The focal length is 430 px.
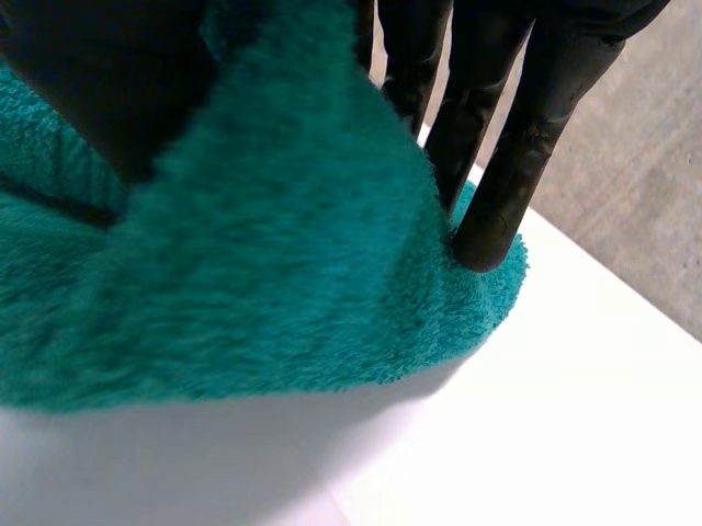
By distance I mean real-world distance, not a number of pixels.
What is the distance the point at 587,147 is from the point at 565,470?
1.646 feet

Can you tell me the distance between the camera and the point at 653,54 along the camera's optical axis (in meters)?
0.499

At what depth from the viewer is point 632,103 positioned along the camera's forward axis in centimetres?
51.4

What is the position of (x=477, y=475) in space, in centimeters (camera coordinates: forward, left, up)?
(13.6, -4.1, -6.8)

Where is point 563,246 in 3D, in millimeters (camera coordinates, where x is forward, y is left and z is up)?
(491, -247, 15)

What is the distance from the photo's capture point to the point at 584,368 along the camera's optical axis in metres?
0.236

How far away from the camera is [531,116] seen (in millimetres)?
112

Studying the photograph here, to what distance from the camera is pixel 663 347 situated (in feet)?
1.186

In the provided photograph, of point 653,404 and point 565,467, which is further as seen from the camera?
point 653,404

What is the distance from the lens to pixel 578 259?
1.587 ft

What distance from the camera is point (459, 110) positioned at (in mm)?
124

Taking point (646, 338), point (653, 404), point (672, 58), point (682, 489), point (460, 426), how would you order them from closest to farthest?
point (460, 426), point (682, 489), point (653, 404), point (646, 338), point (672, 58)

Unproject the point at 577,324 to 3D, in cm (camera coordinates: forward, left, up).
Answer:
(28.8, -15.4, -4.4)

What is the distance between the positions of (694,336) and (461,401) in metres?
0.482

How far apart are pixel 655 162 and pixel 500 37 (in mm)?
515

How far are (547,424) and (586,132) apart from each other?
491mm

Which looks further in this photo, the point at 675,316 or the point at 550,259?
the point at 675,316

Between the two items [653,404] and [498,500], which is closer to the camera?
[498,500]

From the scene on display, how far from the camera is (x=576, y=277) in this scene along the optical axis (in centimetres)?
39.9

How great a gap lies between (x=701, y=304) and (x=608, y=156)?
0.201 m

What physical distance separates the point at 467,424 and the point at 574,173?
0.510 m

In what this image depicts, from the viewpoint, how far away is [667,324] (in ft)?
1.495

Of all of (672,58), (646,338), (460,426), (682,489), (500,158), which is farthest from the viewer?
(672,58)
